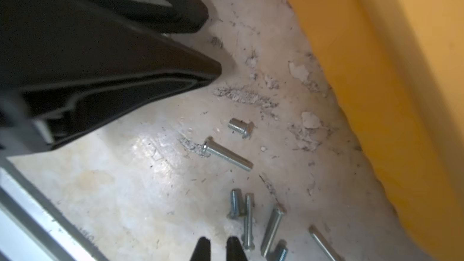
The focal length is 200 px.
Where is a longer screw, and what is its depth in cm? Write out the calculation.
Location: (280, 212)
Opposite edges: (261, 254), (281, 205)
Span in pixels = √((281 - 261)² + (254 - 205)²) = 53 px
Real span ≈ 3.4 cm
Depth = focal length · real span / span in pixels = 200 · 3.4 / 53 = 12.8 cm
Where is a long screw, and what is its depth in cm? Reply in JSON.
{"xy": [323, 244], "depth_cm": 12.9}
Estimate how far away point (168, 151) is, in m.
0.125
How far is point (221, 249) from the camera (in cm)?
13.1
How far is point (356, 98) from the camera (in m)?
0.099
